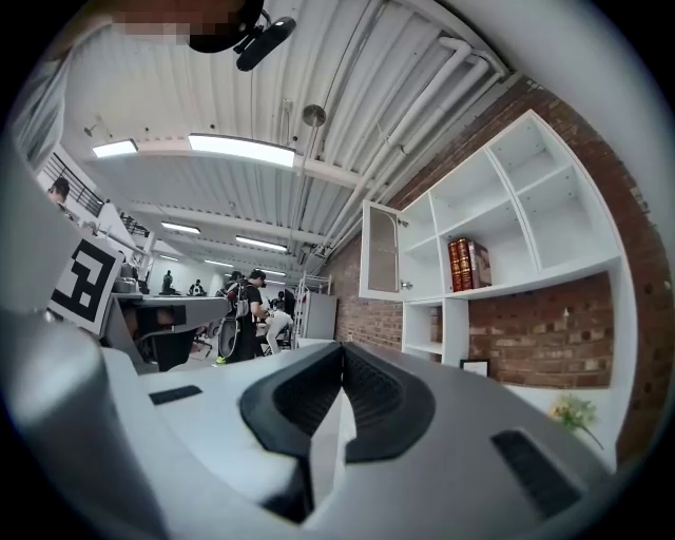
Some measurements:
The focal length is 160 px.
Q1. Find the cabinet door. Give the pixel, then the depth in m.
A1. (383,251), 0.94m

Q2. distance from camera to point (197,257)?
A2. 4.27m.

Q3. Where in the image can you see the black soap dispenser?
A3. Not in this picture.

